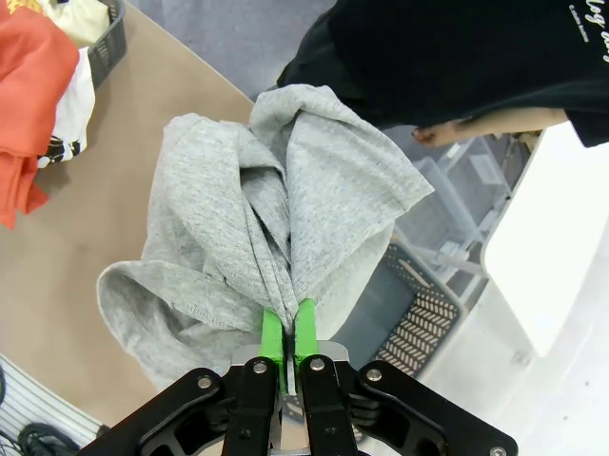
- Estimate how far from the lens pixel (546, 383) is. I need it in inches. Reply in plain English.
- Looking through the camera, pixel (546, 383) is about 48.3 inches away.
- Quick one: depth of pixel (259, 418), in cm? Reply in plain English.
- Seen from the camera, pixel (259, 418) lies at a depth of 8.1 centimeters.
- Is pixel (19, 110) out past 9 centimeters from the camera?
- Yes
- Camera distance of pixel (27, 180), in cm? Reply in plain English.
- Pixel (27, 180) is at a depth of 27.1 centimeters.
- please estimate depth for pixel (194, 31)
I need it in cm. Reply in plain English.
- The distance between the lens and pixel (194, 31) is 120.3 centimeters.
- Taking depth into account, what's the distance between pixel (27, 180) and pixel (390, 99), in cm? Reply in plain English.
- The distance from pixel (27, 180) to pixel (390, 99) is 60.9 centimeters.
